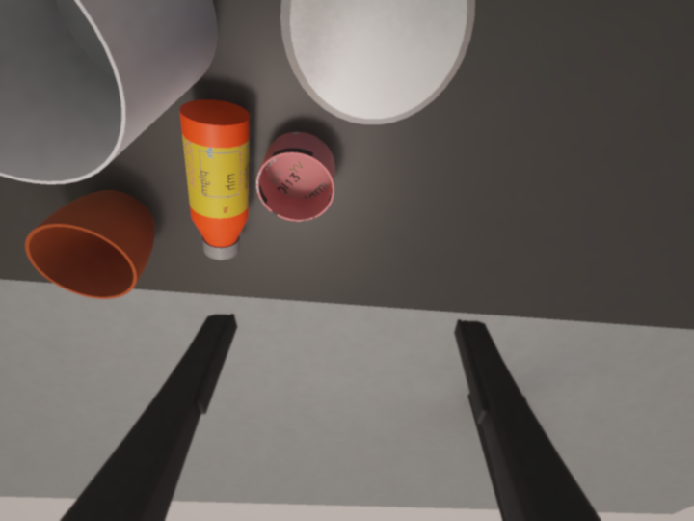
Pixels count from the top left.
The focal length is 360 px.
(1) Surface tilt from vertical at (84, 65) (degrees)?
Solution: 0
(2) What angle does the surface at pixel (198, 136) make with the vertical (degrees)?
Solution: 74
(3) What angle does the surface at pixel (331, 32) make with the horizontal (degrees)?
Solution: 0
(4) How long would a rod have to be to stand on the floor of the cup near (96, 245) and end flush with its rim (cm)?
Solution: 6.0
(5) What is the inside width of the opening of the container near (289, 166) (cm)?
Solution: 5.4
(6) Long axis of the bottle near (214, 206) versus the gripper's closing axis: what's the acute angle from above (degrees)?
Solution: 79
